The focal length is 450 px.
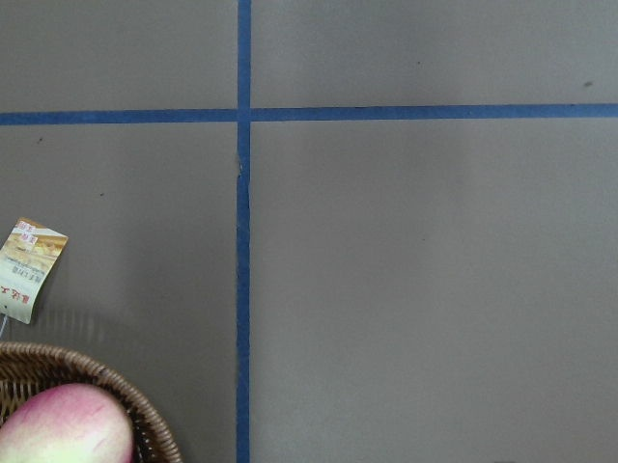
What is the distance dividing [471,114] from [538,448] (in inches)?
9.94

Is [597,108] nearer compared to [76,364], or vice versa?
[76,364]

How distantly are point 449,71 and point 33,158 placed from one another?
326 mm

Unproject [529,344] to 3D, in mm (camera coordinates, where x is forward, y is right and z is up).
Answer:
(330, 162, -85)

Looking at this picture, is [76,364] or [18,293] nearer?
[76,364]

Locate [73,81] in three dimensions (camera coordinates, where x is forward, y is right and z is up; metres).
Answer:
(0.346, -0.184, 0.116)

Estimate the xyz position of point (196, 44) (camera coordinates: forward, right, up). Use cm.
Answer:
(34.4, -8.8, 14.3)

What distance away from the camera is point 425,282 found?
1.093 ft

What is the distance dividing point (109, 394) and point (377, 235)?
0.710 feet

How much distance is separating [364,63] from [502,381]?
260 mm

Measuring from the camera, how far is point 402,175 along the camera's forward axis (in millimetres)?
336

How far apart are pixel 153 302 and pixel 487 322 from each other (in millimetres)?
251

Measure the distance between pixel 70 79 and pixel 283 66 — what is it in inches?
6.55

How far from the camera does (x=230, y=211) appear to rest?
1.113 feet

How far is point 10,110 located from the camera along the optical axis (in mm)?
347

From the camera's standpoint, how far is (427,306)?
0.333m

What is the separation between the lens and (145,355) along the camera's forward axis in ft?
1.110

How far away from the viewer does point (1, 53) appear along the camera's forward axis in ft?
1.144

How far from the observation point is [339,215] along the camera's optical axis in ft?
1.104

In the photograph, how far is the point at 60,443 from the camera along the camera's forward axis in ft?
0.854

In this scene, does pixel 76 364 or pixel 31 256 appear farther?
pixel 31 256
